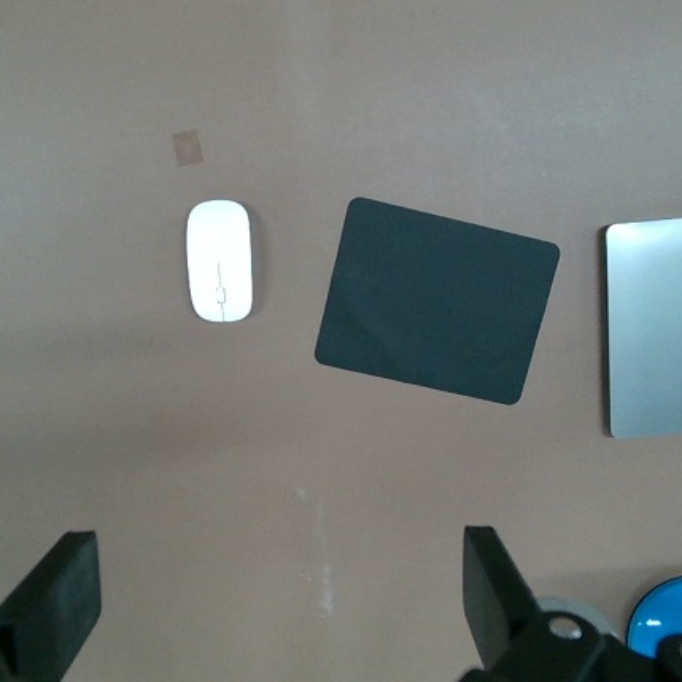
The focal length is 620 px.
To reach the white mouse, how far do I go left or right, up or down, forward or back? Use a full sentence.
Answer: The move that takes the tool tip to the white mouse, in its own frame, is 0.085 metres to the left, 0.051 metres up and 0.410 metres forward.
